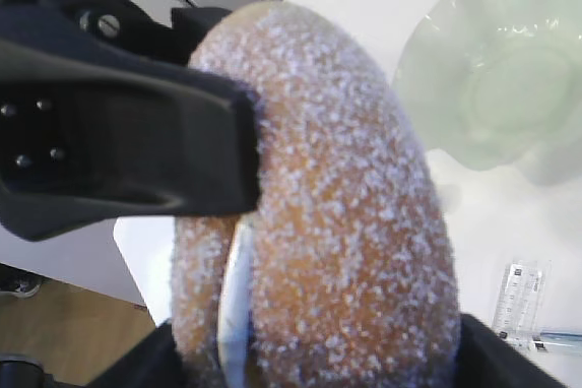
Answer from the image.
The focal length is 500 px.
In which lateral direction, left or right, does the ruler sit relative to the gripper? Right
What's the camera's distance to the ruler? 15.9 in
